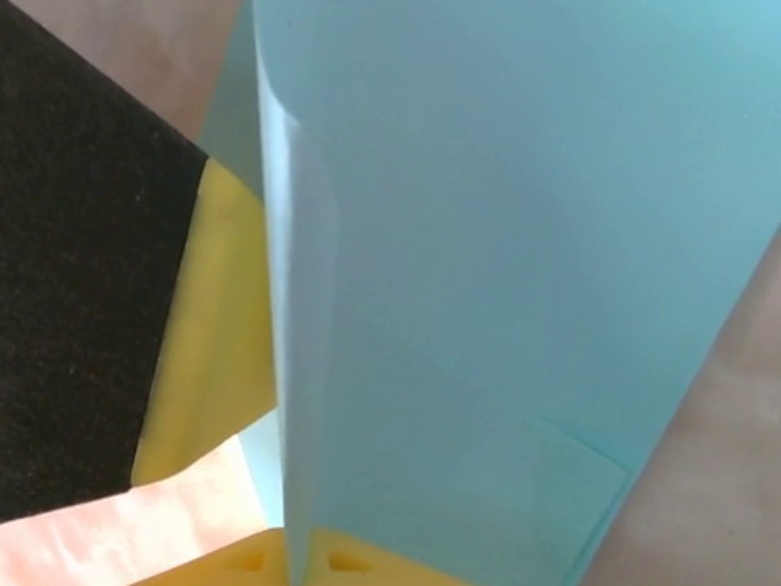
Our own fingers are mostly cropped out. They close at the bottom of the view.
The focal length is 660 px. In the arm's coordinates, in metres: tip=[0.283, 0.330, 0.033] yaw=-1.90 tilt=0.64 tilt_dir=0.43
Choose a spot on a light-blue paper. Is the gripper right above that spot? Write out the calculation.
Light-blue paper: pixel (549, 113)
Spot straight below the gripper: (363, 514)
Offset right in the image ~ 0.031 m
Offset up in the image ~ 0.063 m
Image right, in the arm's axes = (cos(yaw), sin(yaw)) = (cos(-1.90), sin(-1.90)) = (-0.323, -0.946)
Image up, in the arm's axes = (-sin(yaw), cos(yaw)) = (0.946, -0.323)
Move = offset right * image right + offset up * image up = 0.031 * (-0.323, -0.946) + 0.063 * (0.946, -0.323) = (0.050, -0.050) m
Target = tip + move = (0.283, 0.330) + (0.050, -0.050) = (0.333, 0.280) m
Length of the move = sqrt(0.050**2 + (-0.050)**2) = 0.071 m
Lined up (within 0.02 m)? 0.071 >= 0.02, so no
